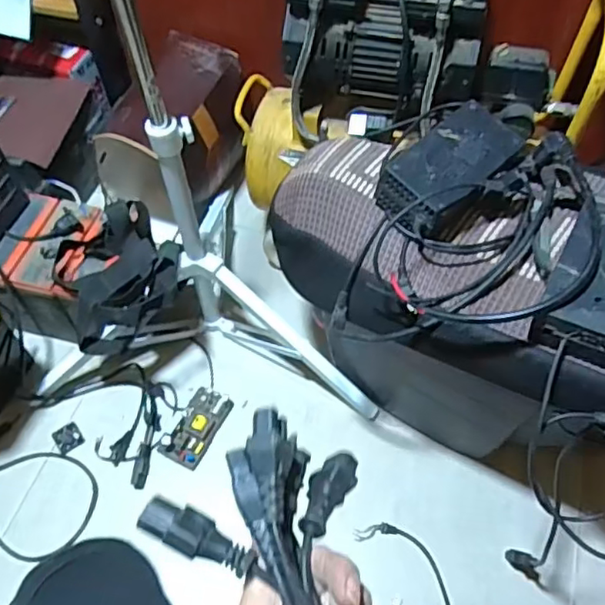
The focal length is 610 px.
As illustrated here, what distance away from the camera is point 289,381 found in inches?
40.07

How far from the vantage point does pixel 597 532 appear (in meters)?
0.88

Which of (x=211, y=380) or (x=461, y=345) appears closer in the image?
(x=461, y=345)

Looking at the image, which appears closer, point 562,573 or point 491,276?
point 491,276

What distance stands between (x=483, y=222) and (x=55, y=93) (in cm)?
85.3

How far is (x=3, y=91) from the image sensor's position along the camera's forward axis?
115.7cm

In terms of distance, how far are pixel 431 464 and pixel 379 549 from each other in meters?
0.15

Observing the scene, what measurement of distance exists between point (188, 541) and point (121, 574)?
0.18 m

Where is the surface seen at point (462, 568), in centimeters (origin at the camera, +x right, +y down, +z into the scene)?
(22.3, 36.9, 84.9)

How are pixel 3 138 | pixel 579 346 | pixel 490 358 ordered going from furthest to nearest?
pixel 3 138 → pixel 490 358 → pixel 579 346

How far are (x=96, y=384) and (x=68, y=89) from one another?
1.836 ft

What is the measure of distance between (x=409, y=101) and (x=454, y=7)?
0.442 feet

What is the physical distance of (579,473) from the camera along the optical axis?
0.91 m

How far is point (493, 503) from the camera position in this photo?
0.91m

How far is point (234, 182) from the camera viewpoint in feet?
4.04

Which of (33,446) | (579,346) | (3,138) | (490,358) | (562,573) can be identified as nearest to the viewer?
(579,346)

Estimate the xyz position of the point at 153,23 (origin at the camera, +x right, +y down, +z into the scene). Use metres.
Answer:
(-0.265, -0.496, 1.088)

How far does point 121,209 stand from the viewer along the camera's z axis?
2.945 feet

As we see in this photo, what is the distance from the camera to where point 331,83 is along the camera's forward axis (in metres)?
0.95

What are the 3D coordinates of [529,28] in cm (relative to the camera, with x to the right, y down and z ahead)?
(34.3, -41.4, 92.6)

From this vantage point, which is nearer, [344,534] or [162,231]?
[344,534]

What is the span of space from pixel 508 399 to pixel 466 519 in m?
0.22

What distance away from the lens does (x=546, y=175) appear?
2.378ft
